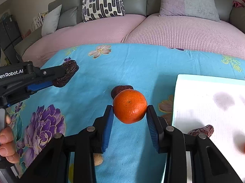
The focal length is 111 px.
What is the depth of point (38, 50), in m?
0.745
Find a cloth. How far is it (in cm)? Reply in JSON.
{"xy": [147, 68], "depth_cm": 26.2}
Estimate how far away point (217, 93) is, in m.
0.171
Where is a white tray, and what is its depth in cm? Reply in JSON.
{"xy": [220, 99], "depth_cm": 15.9}
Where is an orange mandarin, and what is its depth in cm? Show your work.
Position in the image: (130, 107)
Opposite edges: (124, 89), (135, 122)
Size in the image = sqrt((135 - 124)**2 + (122 - 89)**2) = 35 px
Actual size ~ 3.6 cm
Distance = focal length * actual size / size in the image = 111 * 3.6 / 35 = 11.4 cm
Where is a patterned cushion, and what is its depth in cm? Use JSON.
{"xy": [103, 0], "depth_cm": 65.7}
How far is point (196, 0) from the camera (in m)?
0.436
